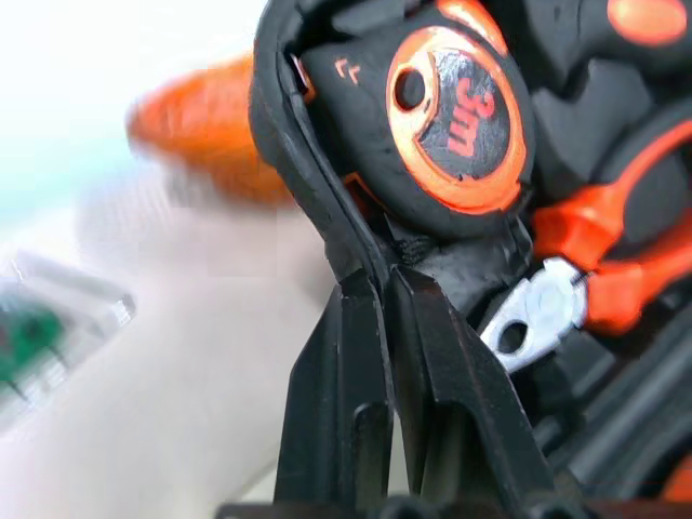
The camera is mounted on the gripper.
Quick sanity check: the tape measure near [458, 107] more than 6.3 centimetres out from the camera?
yep
